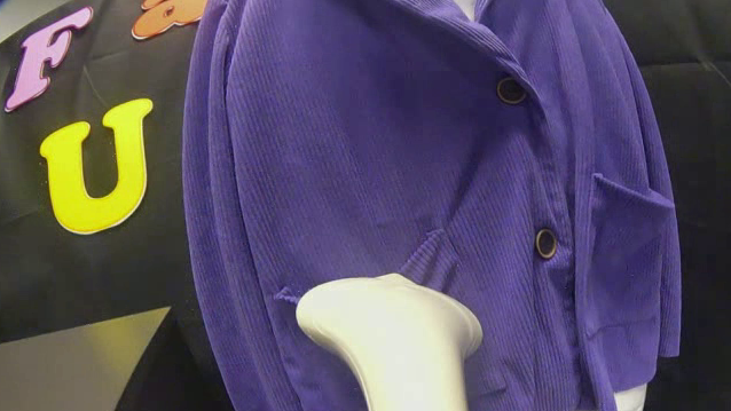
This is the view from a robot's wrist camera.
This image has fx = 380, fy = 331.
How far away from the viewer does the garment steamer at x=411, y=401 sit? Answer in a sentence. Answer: The range from the camera to the garment steamer at x=411, y=401 is 11.2 cm.
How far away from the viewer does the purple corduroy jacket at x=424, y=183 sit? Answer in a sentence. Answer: The range from the camera to the purple corduroy jacket at x=424, y=183 is 24.7 cm.
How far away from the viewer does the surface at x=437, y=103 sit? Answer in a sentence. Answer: The range from the camera to the surface at x=437, y=103 is 24.3 cm.
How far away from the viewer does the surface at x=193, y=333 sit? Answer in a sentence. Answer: The range from the camera to the surface at x=193, y=333 is 73.1 cm.
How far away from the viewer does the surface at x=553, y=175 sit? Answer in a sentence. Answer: The range from the camera to the surface at x=553, y=175 is 24.6 cm.
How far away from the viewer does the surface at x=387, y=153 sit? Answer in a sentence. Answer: The range from the camera to the surface at x=387, y=153 is 24.4 cm.
